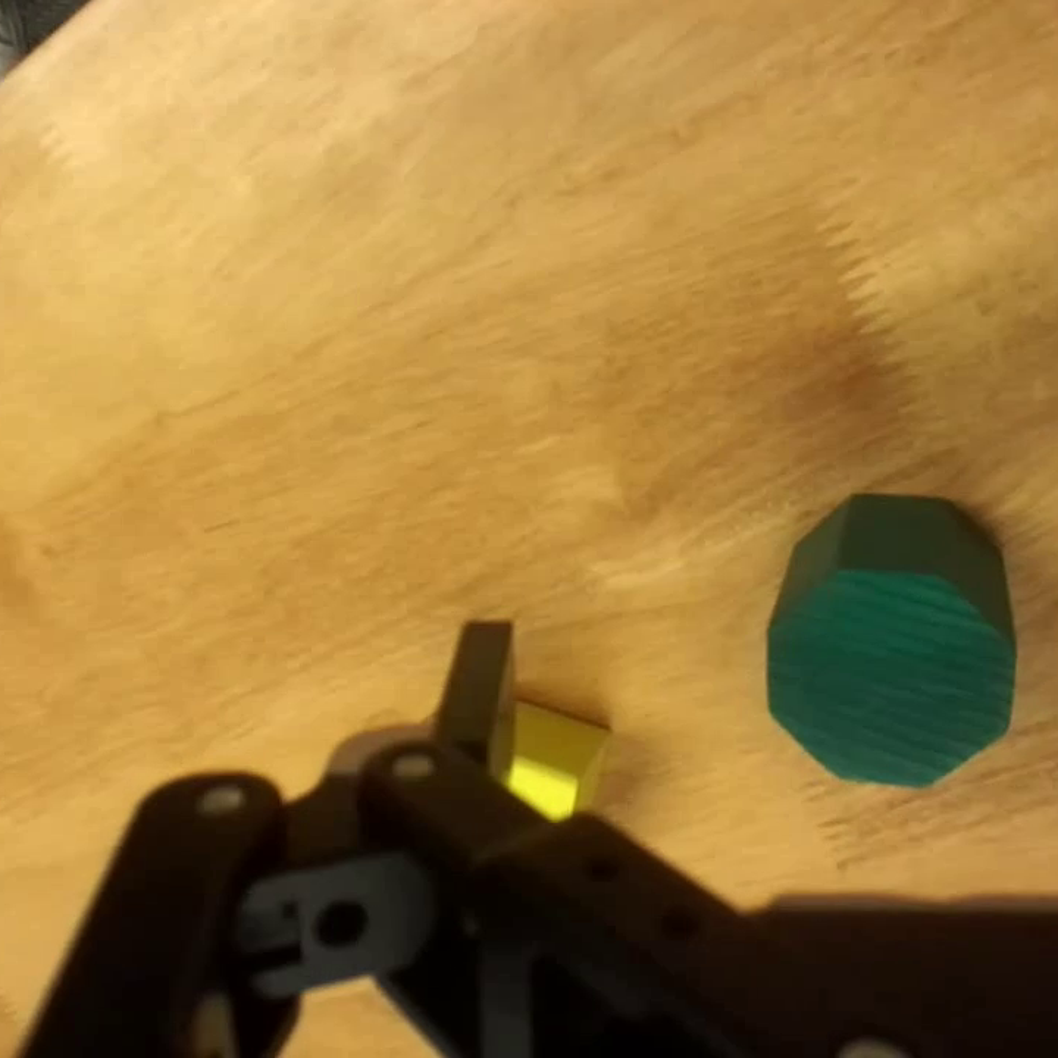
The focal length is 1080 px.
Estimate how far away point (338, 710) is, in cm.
25.3
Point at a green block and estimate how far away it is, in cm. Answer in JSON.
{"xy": [891, 676], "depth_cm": 16.6}
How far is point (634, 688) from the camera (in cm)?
22.8
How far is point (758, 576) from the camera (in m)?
0.210
